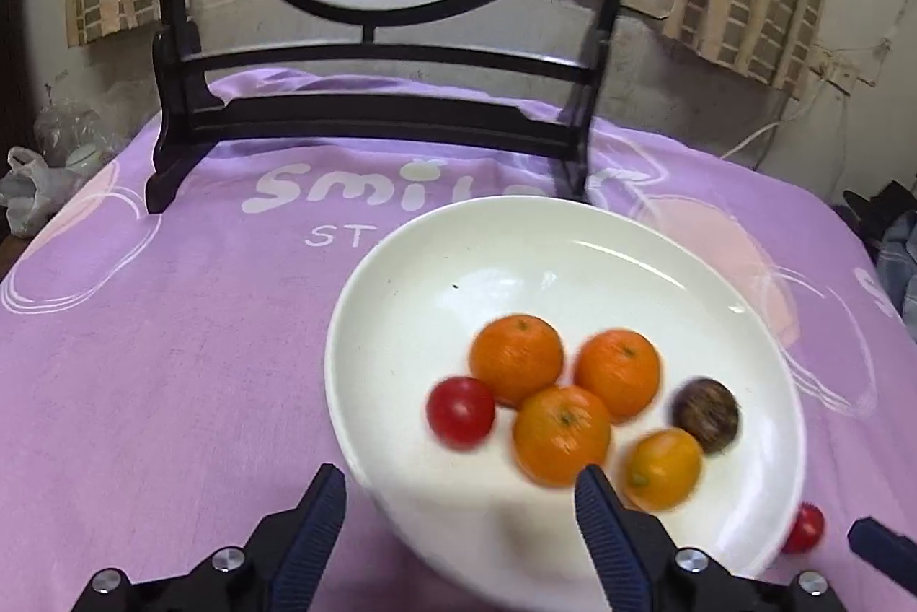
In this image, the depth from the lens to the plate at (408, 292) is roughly twenty-four centimetres.
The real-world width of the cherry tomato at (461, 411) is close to three centimetres.
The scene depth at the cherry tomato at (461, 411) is eighteen centimetres.
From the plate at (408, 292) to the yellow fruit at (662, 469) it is sixteen centimetres.
